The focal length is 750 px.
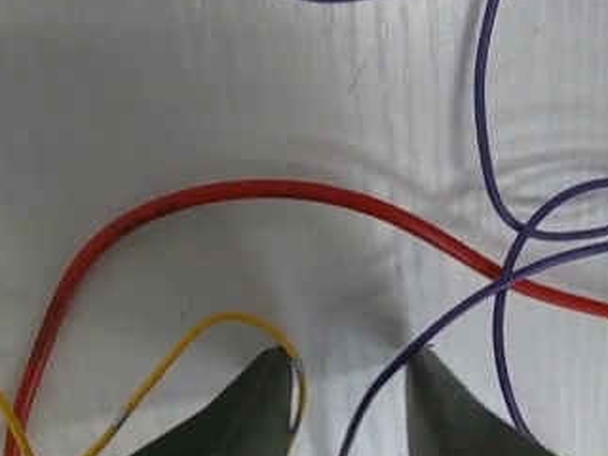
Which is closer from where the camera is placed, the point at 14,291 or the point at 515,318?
the point at 14,291

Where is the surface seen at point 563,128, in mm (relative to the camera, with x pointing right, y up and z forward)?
(48, 19, 139)

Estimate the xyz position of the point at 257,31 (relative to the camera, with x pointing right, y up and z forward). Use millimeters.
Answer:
(-8, 32, 124)

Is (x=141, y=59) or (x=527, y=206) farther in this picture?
(x=527, y=206)

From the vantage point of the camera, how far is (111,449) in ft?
0.472

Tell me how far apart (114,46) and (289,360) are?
65 millimetres

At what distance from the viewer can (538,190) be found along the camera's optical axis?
0.469 ft

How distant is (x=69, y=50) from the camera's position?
120mm

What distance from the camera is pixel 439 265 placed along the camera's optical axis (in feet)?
0.473

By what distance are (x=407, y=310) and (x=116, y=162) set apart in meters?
0.061

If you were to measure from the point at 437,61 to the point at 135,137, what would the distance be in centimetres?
5.3

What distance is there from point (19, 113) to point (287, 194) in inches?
1.80

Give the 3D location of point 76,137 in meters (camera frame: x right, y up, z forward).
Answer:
(-0.038, 0.015, 0.125)

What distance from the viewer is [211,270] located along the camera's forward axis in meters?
0.136

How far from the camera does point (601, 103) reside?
138 mm

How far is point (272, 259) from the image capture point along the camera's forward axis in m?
0.137

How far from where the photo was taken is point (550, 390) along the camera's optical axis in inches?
6.24

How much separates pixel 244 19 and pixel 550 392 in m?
0.101

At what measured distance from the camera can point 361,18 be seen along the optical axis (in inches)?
4.96

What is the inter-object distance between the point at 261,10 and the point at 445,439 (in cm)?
7.4
